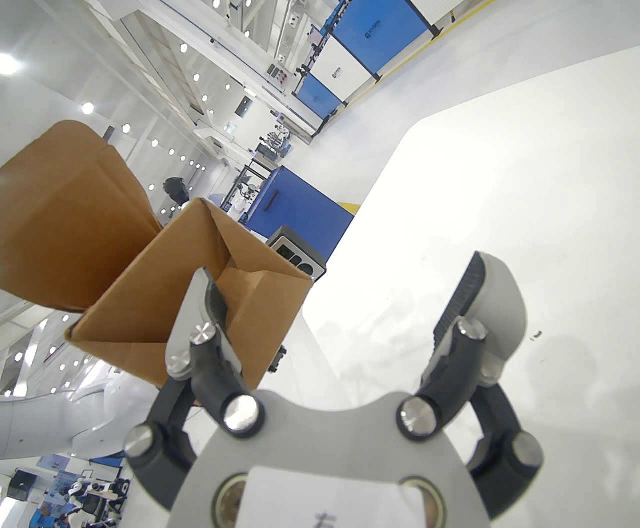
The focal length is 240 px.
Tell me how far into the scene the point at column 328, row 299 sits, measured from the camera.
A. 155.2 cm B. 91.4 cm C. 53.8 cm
C
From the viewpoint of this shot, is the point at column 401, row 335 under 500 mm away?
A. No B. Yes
B
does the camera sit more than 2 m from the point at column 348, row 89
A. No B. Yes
B
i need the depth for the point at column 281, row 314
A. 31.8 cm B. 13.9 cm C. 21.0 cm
B
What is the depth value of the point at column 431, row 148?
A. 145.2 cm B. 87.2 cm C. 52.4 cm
C
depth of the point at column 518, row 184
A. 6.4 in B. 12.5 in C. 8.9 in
B
